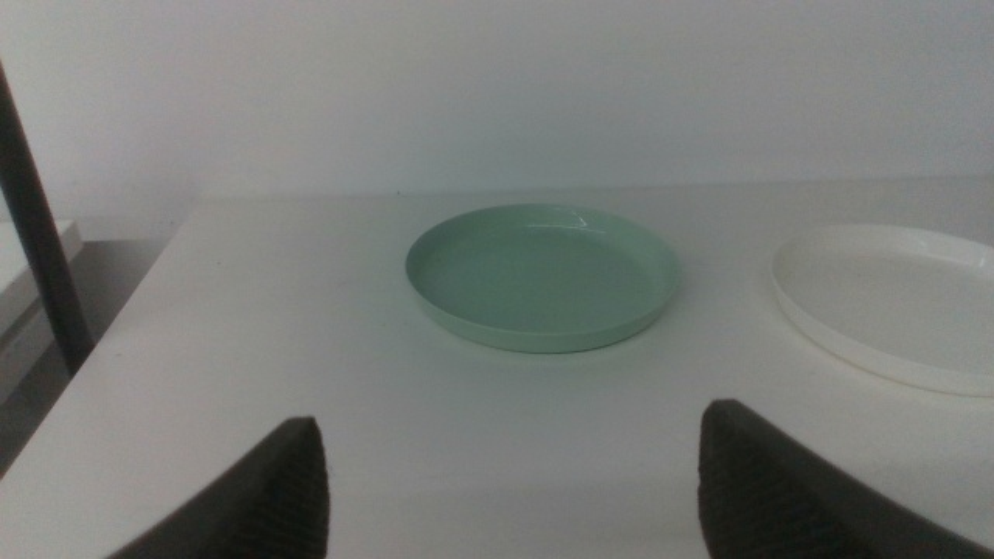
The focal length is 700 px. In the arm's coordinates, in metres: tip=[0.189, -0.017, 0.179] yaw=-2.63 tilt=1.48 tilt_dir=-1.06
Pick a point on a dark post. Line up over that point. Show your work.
Dark post: at (19, 173)
Going straight down, the gripper lands: below the image
Gap right in the image ≈ -0.266 m
Gap up in the image ≈ 0.285 m
Image right, in the arm's axes = (cos(yaw), sin(yaw)) = (cos(-2.63), sin(-2.63)) = (-0.872, -0.490)
Image up, in the arm's axes = (-sin(yaw), cos(yaw)) = (0.490, -0.872)
Move = gap right * image right + gap up * image up = -0.266 * (-0.872, -0.490) + 0.285 * (0.490, -0.872) = (0.372, -0.118) m
New position = tip + move = (0.189, -0.017) + (0.372, -0.118) = (0.561, -0.135) m
Length of the move = sqrt(0.372^2 + (-0.118)^2) = 0.390 m
Lined up to begin with (within 0.02 m)? 0.390 >= 0.02, so no
